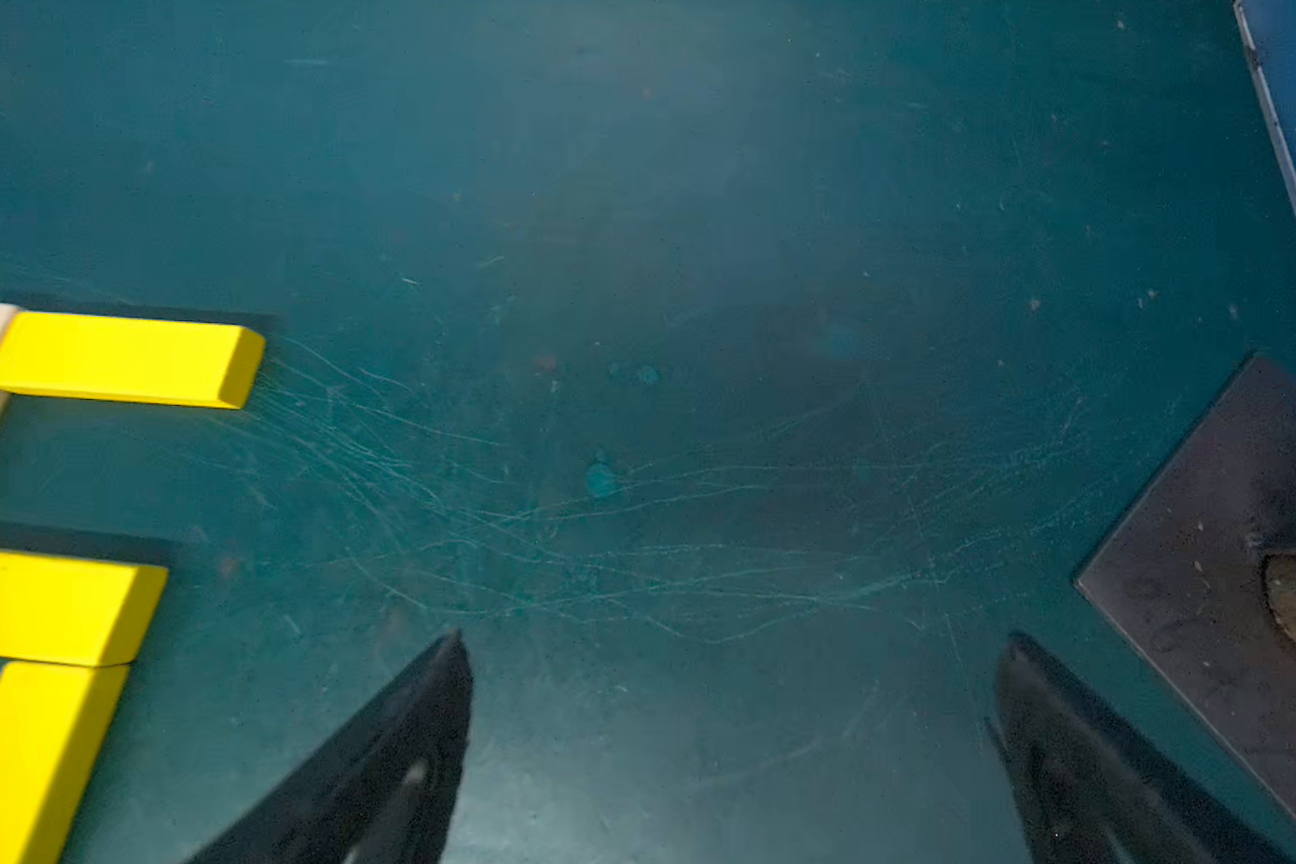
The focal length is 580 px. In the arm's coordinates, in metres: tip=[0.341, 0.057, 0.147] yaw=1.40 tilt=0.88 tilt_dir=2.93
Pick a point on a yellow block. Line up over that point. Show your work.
Yellow block: at (63, 356)
Going straight down, the gripper lands at: (705, 659)
Gap right in the picture ≈ -0.264 m
Gap up in the picture ≈ 0.102 m
Picture right, in the arm's axes = (cos(yaw), sin(yaw)) = (cos(1.40), sin(1.40)) = (0.170, 0.985)
Picture up, in the arm's axes = (-sin(yaw), cos(yaw)) = (-0.985, 0.170)
Move = gap right × picture right + gap up × picture up = -0.264 × (0.170, 0.985) + 0.102 × (-0.985, 0.170) = (-0.145, -0.243) m
Goal = tip + move = (0.341, 0.057) + (-0.145, -0.243) = (0.196, -0.186) m
Length of the move = √((-0.145)² + (-0.243)²) = 0.283 m
Already lined up (within 0.02 m)? 0.283 ≥ 0.02, so no
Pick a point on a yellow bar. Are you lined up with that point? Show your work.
Yellow bar: at (34, 699)
Going straight down, the gripper lands at: (705, 659)
Gap right in the picture ≈ -0.225 m
Gap up in the picture ≈ -0.012 m
Picture right, in the arm's axes = (cos(yaw), sin(yaw)) = (cos(1.40), sin(1.40)) = (0.170, 0.985)
Picture up, in the arm's axes = (-sin(yaw), cos(yaw)) = (-0.985, 0.170)
Move = gap right × picture right + gap up × picture up = -0.225 × (0.170, 0.985) + (-0.012) × (-0.985, 0.170) = (-0.026, -0.224) m
Goal = tip + move = (0.341, 0.057) + (-0.026, -0.224) = (0.315, -0.167) m
Length of the move = √((-0.026)² + (-0.224)²) = 0.226 m
Lined up (within 0.02 m)? 0.226 ≥ 0.02, so no
